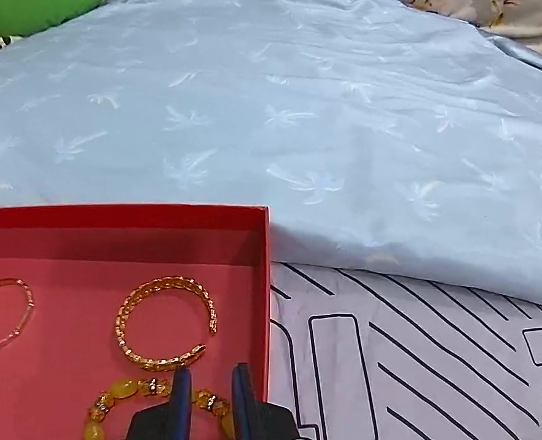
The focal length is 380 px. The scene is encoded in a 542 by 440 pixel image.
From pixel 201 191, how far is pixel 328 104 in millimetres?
166

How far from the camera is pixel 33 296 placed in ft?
0.668

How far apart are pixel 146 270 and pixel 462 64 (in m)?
0.603

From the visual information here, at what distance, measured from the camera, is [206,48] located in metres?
0.448

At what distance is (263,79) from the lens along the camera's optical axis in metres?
0.373

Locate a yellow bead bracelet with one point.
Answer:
(95, 433)

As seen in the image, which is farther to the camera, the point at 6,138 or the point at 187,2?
the point at 187,2

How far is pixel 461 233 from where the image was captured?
0.752 ft

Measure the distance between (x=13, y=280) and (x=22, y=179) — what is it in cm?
8.0

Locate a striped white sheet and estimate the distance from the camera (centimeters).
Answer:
(453, 394), 17.7 centimeters

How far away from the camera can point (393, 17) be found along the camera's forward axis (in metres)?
0.684

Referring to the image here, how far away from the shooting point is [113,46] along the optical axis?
1.528 feet

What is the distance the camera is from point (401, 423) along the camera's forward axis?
0.165 m

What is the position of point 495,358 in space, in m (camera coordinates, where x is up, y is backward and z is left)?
(-0.077, -0.195, -0.144)

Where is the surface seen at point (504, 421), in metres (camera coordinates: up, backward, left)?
(-0.105, -0.165, -0.141)

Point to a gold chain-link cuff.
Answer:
(167,324)

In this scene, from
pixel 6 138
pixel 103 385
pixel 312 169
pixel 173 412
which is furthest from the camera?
pixel 6 138

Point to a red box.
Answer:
[263,302]

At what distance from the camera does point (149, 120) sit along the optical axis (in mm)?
301

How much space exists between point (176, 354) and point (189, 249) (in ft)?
0.210

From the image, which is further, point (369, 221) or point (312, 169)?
point (312, 169)
